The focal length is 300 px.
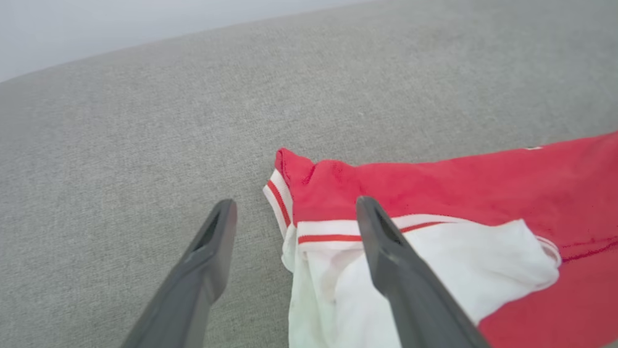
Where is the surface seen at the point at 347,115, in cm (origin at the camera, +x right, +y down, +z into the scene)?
(3.3, -5.1, 26.4)

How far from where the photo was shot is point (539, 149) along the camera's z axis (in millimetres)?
237

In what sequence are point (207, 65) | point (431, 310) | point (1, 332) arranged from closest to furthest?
point (431, 310) < point (1, 332) < point (207, 65)

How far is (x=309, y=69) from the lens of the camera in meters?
0.298

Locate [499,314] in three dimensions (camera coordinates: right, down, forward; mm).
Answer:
(113, 83, 185)

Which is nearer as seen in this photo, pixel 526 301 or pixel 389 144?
pixel 526 301

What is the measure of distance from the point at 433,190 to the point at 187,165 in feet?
0.614

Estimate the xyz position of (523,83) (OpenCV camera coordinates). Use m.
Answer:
(0.201, -0.085, 0.283)

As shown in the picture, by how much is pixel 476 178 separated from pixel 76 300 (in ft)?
0.939

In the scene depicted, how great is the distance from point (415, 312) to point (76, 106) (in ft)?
1.147

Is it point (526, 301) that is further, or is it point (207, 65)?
point (207, 65)

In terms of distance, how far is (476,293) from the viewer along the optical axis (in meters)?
0.161

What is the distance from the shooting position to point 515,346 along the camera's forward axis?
0.181 metres

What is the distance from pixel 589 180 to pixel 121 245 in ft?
1.108

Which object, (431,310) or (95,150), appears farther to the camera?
(95,150)

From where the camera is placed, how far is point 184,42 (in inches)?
13.03

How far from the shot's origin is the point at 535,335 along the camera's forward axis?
0.600 feet

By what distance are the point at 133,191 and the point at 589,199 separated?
1.103 feet

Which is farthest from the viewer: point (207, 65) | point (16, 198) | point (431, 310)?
point (207, 65)

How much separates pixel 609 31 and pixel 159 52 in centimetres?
51.0

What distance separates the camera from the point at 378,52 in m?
0.310

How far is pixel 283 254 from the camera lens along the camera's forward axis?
0.197m

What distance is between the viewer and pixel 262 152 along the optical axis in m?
0.246
